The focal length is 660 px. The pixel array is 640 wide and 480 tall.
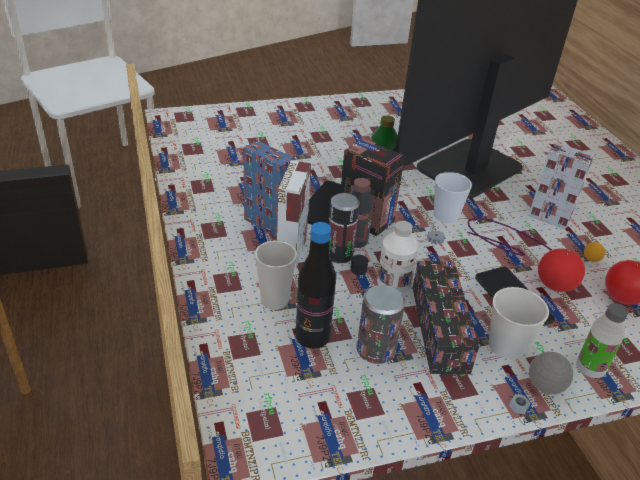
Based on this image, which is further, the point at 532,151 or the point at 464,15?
the point at 532,151

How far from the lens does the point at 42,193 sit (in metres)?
2.358

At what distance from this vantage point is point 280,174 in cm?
123.3

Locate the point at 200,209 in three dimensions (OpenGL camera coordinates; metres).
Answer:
(-0.250, 0.064, -1.389)

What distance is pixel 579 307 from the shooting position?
48.16 inches

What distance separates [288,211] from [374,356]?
297 millimetres

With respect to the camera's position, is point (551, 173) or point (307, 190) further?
point (551, 173)

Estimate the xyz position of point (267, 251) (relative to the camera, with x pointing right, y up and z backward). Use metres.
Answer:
(-0.091, -0.020, -1.155)

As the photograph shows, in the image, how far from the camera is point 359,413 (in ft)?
3.316

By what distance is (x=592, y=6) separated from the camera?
1.762 meters

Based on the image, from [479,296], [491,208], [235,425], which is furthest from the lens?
[491,208]

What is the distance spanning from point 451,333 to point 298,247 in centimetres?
33.7

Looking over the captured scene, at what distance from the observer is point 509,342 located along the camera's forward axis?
1.082 meters

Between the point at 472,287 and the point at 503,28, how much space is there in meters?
0.541

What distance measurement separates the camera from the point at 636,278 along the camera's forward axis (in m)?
1.188

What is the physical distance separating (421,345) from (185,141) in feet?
2.620

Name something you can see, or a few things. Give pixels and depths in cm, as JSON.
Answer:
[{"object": "can", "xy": [380, 324], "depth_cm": 102.7}]

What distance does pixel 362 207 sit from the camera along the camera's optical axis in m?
1.259
